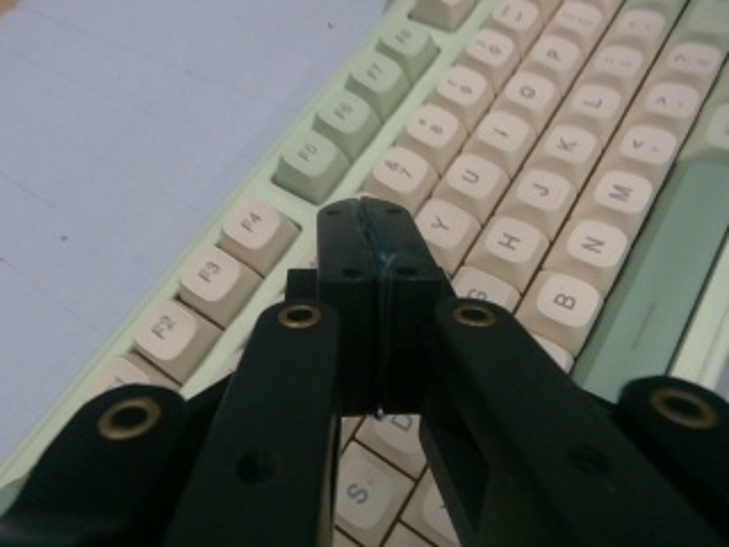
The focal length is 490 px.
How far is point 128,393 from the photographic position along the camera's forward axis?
0.210 ft

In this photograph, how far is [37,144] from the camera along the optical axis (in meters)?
0.225

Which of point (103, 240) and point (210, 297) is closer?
point (210, 297)

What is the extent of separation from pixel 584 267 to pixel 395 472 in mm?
71

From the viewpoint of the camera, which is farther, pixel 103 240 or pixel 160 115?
pixel 160 115

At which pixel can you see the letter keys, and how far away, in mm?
(520, 160), 153 mm

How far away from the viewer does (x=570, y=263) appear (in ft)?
0.437

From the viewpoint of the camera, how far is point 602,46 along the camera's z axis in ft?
0.554

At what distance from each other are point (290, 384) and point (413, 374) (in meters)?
0.032

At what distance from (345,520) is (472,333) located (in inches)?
2.37

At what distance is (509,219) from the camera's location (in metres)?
0.140

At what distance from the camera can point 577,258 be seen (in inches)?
5.23

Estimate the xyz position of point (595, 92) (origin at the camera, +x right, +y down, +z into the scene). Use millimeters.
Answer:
(71, -56, 157)

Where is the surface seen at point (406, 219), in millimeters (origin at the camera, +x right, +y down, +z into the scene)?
(9, -12, 110)

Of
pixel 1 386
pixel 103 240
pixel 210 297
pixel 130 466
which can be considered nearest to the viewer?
pixel 130 466

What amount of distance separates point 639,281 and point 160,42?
0.246m

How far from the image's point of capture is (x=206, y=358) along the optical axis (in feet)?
0.432

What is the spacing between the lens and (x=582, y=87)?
0.524 ft
